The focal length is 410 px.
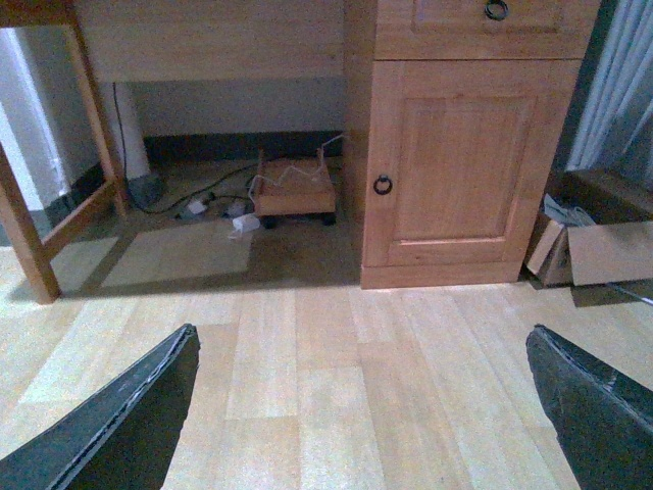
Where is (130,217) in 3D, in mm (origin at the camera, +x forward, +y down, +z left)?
(1371, -108, 667)

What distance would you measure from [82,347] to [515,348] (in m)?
0.922

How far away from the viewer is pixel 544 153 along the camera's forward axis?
2.888ft

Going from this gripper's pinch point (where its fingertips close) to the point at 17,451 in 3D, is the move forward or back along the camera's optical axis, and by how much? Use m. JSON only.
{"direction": "back", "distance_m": 0.037}

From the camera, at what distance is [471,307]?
96.1 centimetres

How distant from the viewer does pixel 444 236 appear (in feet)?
3.132

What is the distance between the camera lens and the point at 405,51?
777 millimetres

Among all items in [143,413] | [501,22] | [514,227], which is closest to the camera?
[143,413]

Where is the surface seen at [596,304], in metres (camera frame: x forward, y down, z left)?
(0.953, 0.130, -0.638)

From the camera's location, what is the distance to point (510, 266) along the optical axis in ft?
3.283

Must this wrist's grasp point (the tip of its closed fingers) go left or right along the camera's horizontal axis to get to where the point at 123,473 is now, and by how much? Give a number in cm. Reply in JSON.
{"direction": "left", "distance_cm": 4.4}

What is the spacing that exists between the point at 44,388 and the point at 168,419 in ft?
2.881

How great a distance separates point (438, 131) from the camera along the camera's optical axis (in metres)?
0.840

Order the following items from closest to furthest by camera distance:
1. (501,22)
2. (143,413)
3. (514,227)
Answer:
1. (143,413)
2. (501,22)
3. (514,227)

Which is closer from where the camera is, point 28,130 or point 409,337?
point 409,337

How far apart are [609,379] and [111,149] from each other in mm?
1539

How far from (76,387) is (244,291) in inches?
15.93

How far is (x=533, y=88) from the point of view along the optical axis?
32.04 inches

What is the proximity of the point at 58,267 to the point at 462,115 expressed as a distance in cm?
111.4

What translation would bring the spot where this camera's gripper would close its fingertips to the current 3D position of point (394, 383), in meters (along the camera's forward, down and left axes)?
(0.675, 0.233, -0.121)

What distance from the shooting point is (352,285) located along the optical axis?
1.037 metres

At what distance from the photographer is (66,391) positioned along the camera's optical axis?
0.761 metres

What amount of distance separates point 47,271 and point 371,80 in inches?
35.48

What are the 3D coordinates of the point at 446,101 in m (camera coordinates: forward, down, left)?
(0.816, -0.299, -0.241)

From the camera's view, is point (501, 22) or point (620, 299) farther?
point (620, 299)

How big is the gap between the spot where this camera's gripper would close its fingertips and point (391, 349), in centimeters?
78.5
